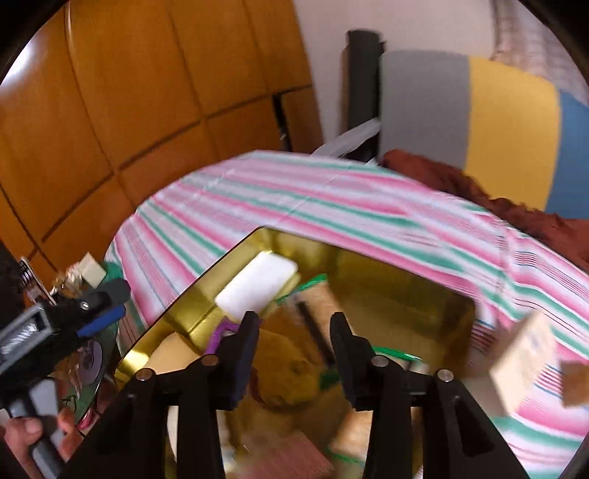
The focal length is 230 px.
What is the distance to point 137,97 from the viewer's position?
46.6 centimetres

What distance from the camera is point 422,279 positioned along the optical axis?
0.594 ft

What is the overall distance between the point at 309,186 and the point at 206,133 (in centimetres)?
58.9

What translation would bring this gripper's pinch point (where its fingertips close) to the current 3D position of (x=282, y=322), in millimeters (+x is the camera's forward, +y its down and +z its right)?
(106, 32, -12)

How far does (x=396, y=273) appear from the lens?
7.83 inches

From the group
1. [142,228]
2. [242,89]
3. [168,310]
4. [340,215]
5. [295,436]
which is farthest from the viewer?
[242,89]

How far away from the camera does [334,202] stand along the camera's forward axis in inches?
14.59

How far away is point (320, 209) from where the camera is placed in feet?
1.199

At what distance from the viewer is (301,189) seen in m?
0.428

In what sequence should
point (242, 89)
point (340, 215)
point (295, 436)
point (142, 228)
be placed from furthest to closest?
point (242, 89) → point (142, 228) → point (340, 215) → point (295, 436)

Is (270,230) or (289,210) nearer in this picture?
(270,230)

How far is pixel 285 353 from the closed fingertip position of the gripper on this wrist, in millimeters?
49

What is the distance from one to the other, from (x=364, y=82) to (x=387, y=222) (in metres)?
0.865

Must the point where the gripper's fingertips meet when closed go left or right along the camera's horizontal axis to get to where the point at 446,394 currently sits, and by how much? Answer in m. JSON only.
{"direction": "right", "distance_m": 0.051}

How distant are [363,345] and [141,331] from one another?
312 mm

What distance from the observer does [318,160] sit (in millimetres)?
507

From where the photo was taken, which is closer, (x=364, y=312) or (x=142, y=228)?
(x=364, y=312)

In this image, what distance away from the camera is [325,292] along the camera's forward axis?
232 millimetres

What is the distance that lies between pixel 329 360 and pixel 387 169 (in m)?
0.381

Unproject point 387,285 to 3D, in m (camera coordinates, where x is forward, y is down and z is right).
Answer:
(0.217, 0.029, 0.096)

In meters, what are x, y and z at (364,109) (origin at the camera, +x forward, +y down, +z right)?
(0.822, -0.665, 0.322)

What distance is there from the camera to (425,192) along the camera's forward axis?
0.331m

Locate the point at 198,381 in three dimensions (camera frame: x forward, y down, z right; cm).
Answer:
(6.4, 4.2, -3.2)

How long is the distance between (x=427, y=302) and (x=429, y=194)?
0.227 metres

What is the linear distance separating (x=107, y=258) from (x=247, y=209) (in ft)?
1.358

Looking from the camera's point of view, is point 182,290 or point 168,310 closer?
point 168,310

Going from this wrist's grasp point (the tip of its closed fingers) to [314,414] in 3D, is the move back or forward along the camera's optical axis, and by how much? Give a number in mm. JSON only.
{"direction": "forward", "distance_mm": 33}
